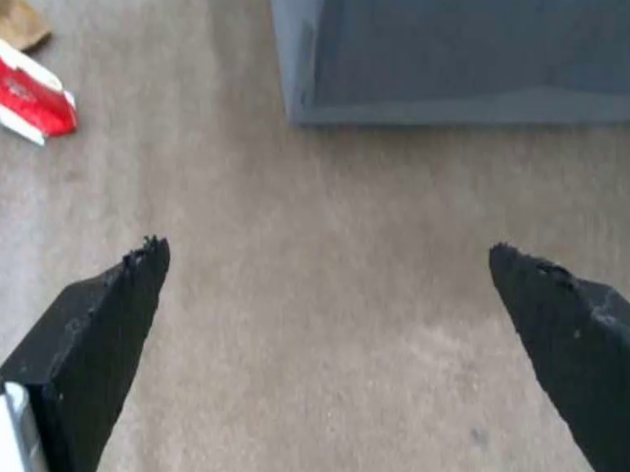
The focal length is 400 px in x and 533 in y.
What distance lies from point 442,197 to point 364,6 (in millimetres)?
319

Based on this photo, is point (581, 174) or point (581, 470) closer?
point (581, 470)

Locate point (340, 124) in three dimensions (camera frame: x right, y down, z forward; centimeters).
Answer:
(4.2, -13.8, 67.0)

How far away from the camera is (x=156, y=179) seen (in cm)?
58.1

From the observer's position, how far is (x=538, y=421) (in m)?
0.554

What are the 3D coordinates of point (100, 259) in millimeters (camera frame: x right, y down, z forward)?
(-289, 24, 524)

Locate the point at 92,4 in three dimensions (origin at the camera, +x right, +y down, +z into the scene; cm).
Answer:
(-38.3, -30.0, 68.0)

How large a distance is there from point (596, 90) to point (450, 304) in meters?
0.325

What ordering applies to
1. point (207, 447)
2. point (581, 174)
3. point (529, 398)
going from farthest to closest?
point (581, 174) → point (529, 398) → point (207, 447)

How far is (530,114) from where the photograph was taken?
2.317 feet

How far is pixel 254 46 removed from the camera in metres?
0.708

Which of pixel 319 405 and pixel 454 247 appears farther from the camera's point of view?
pixel 454 247

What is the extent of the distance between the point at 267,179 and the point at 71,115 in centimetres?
28.7

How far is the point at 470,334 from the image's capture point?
0.583 m

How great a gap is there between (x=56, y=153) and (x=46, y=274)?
0.481 ft

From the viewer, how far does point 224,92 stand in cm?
66.0

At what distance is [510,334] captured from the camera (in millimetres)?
593

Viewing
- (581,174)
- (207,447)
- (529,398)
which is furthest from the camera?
(581,174)

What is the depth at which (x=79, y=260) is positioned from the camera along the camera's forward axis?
0.518 m

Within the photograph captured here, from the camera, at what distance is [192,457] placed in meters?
0.458

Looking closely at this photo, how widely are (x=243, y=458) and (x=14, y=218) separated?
1.289 ft

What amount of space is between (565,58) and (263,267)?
461mm

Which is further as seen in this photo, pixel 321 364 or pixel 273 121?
pixel 273 121
